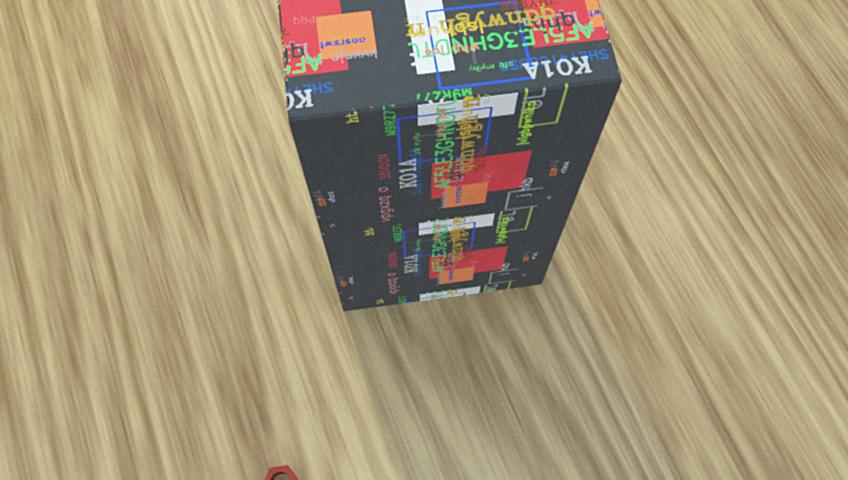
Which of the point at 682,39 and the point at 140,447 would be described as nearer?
the point at 140,447

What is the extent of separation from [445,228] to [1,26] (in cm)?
29.4

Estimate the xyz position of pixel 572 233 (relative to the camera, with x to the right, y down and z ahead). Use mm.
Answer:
(71, -3, 386)

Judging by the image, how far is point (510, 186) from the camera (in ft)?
0.900

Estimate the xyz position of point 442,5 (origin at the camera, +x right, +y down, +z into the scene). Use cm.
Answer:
(0.5, -6.8, 23.2)

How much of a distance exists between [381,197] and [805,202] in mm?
236

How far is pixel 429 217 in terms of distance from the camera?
28.8 centimetres

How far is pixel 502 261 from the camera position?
1.113 feet

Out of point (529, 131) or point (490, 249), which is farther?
point (490, 249)

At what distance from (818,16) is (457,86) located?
30.8 cm

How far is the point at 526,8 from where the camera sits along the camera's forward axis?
232 millimetres

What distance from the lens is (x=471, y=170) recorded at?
0.259m

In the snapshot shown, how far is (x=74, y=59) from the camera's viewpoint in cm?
42.5

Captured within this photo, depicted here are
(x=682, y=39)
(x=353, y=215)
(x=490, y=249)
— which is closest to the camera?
(x=353, y=215)

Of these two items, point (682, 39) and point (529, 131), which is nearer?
point (529, 131)

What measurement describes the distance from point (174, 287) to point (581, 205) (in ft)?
0.649

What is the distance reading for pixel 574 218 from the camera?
0.389 metres

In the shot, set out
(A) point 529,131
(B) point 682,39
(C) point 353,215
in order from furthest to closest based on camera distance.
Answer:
(B) point 682,39
(C) point 353,215
(A) point 529,131

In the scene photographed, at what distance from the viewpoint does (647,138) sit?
406mm

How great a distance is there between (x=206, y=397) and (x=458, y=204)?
15.4 centimetres

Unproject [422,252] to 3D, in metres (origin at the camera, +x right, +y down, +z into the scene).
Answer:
(-0.001, 0.005, 0.317)

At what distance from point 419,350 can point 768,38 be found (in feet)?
0.835

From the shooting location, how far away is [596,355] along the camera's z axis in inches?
14.25
